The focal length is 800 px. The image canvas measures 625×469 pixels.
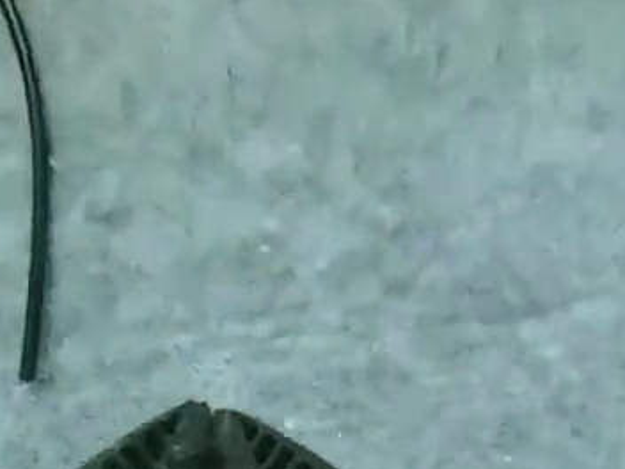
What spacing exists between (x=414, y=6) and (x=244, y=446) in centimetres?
11.5

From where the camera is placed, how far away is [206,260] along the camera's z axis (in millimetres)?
176

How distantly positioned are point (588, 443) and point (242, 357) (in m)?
0.076

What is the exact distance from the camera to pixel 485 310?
17.4 centimetres

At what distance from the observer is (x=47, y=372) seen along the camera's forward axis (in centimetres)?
17.3

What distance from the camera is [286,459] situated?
0.358 ft

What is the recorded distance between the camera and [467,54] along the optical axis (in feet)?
0.603

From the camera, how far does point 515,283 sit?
17.5 cm

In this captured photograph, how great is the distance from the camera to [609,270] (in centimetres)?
17.5

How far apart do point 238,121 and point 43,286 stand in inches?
2.25

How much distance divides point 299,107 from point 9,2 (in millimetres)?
71

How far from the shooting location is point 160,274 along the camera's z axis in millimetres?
176

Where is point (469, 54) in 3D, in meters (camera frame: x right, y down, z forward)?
(0.035, -0.040, 0.184)

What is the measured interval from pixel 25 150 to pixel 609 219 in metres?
0.130

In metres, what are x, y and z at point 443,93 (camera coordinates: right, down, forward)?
(0.029, -0.031, 0.182)

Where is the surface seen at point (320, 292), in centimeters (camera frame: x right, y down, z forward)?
(0.2, 1.3, 17.5)

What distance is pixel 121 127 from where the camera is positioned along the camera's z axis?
0.181 meters

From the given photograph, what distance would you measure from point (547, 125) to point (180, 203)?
0.272 feet
